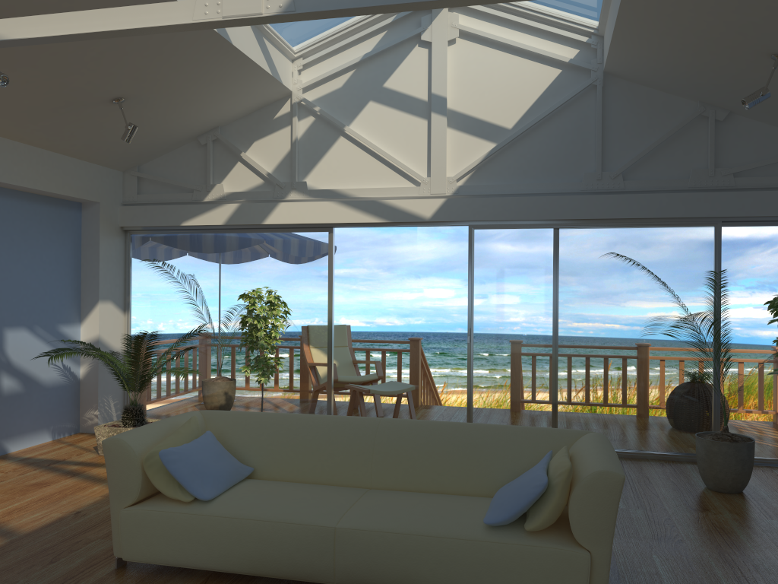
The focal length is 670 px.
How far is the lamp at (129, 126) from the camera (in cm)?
537.2
